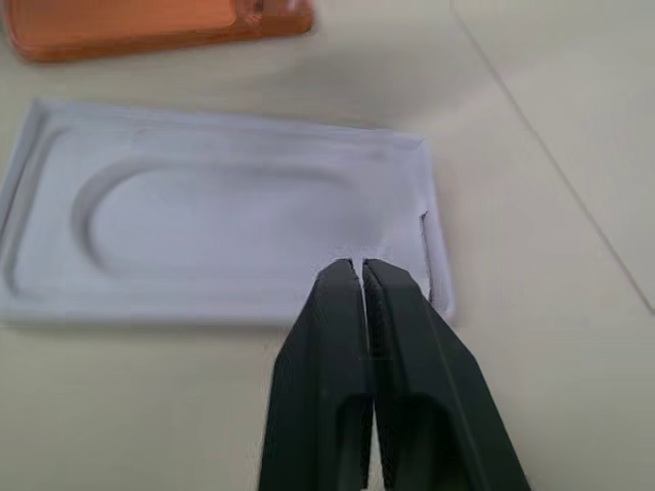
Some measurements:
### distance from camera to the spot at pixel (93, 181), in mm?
184 mm

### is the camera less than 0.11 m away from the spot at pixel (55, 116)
No

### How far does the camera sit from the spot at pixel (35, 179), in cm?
18.0 cm

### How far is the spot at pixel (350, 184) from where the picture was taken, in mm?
209 mm

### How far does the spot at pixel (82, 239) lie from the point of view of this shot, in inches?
6.8 in

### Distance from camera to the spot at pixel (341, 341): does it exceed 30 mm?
Yes

